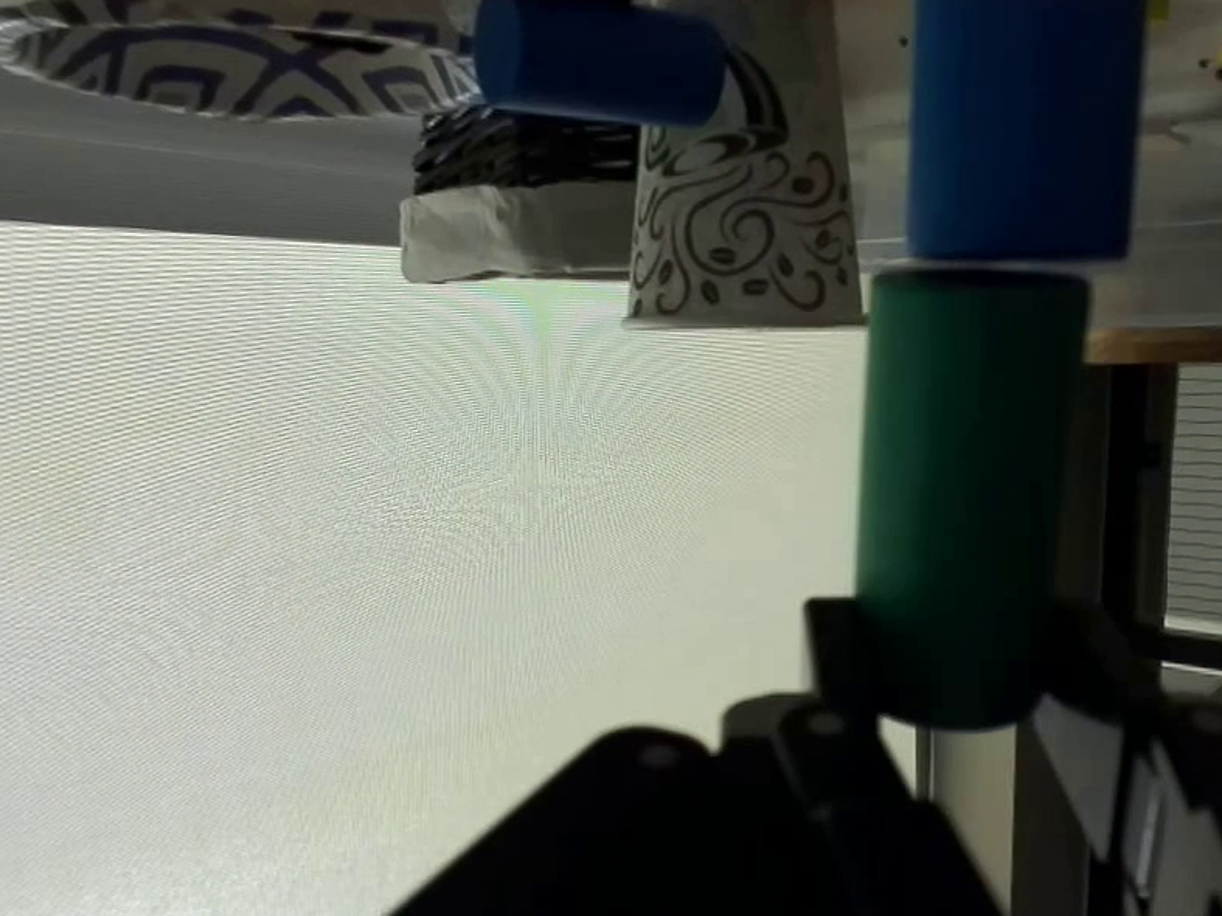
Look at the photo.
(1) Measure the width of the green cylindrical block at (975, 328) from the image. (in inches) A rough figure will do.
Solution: ~1 inch.
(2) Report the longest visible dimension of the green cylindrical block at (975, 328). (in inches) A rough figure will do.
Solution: ~2 inches.
